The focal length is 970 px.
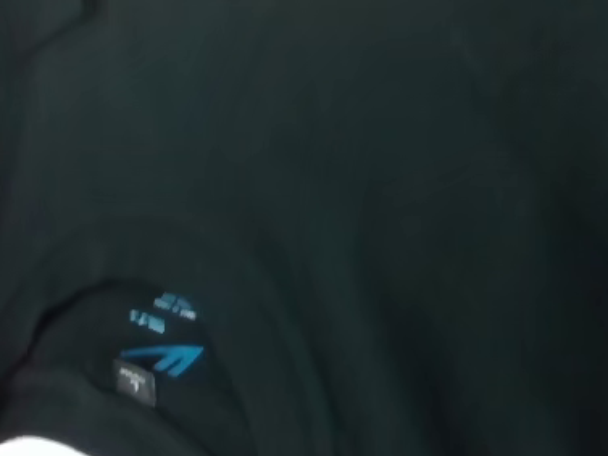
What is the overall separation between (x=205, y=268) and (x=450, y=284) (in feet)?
0.310

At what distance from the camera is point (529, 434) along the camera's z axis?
23.9 centimetres

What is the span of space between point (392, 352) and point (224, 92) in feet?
0.356

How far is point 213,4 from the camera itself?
0.331 metres

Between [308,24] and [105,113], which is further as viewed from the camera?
[105,113]

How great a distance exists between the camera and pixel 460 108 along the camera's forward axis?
25.9 cm

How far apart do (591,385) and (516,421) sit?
0.070 ft

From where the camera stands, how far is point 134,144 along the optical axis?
1.148ft

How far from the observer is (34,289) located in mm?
376

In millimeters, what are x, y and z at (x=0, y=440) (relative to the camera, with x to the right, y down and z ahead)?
(-110, 78, 374)

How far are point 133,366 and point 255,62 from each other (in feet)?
0.361

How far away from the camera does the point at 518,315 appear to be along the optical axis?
9.54 inches

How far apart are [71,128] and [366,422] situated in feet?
0.570

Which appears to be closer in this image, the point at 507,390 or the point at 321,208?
the point at 507,390

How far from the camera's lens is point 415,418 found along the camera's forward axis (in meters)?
0.260

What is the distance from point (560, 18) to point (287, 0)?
0.321 feet

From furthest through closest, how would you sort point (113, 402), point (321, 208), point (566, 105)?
point (113, 402) > point (321, 208) > point (566, 105)

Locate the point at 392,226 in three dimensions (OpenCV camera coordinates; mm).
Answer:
(25, 0, 271)

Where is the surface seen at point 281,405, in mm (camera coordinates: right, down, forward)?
(-7, 52, 291)

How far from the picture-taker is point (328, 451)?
27.7 centimetres

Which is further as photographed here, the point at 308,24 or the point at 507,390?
the point at 308,24

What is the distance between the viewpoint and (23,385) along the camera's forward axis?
371 millimetres

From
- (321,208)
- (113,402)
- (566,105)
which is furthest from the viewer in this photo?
(113,402)
